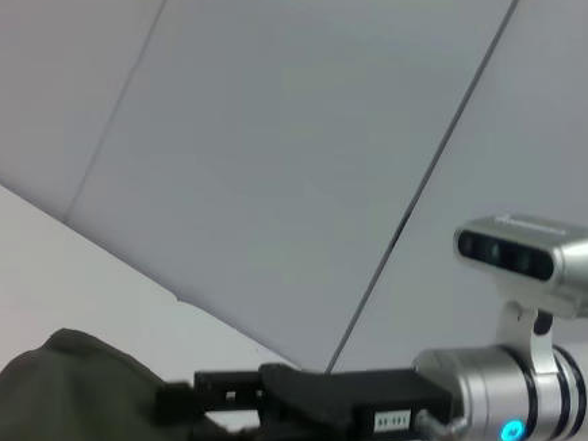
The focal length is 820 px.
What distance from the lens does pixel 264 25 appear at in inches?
36.42

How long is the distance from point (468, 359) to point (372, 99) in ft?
1.548

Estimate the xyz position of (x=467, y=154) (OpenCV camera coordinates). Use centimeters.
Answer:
(17.5, -6.7, 84.1)

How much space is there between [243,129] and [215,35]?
0.115 meters

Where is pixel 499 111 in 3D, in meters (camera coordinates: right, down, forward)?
(0.205, -0.109, 0.832)

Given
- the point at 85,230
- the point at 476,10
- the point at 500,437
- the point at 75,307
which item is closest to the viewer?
the point at 500,437

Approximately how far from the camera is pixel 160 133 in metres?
0.965

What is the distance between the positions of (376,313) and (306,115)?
22.8 cm

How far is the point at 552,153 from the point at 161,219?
0.436 m

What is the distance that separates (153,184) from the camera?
0.964 m

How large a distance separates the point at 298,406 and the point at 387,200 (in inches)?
18.64

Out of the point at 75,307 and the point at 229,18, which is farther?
the point at 229,18

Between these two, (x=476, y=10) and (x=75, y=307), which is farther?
(x=476, y=10)

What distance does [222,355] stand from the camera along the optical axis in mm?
797

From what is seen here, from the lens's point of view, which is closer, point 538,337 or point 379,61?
point 538,337

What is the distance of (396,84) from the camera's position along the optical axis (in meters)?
0.870

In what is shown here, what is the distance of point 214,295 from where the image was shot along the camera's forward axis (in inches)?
36.59

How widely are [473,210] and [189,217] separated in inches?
12.61

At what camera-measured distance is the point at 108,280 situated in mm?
862

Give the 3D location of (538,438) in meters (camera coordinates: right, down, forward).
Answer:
(0.132, 0.118, 0.453)

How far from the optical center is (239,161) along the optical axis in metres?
0.927

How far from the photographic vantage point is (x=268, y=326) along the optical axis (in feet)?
2.967

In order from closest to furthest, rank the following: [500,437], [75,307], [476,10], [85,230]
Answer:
[500,437]
[75,307]
[476,10]
[85,230]
